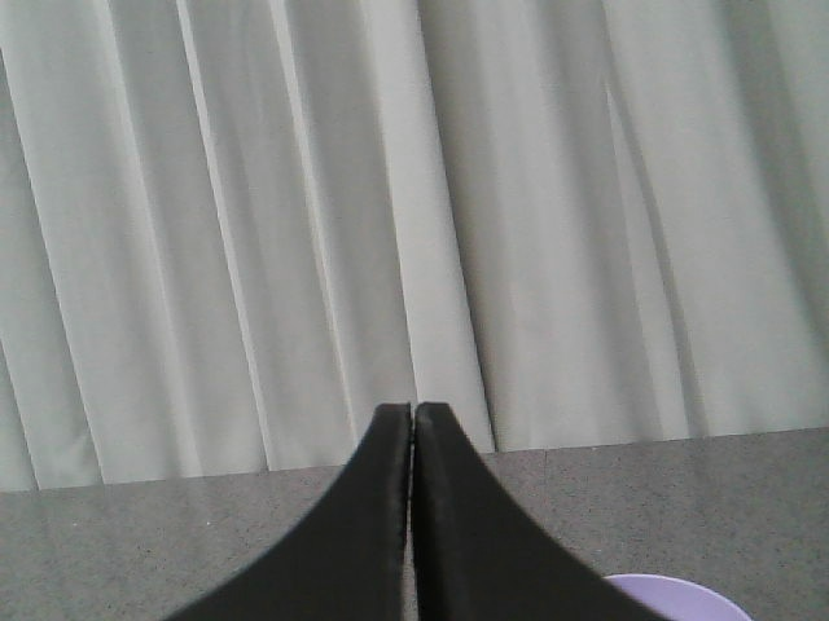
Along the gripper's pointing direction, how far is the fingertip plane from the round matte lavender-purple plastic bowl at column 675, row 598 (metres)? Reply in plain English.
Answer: In the pointing direction, the distance still to close between the jaws and the round matte lavender-purple plastic bowl at column 675, row 598 is 0.228 metres.
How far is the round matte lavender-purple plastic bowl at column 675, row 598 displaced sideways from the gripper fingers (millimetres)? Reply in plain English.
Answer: Taken left-right from the claw, the round matte lavender-purple plastic bowl at column 675, row 598 is located 175 millimetres right.
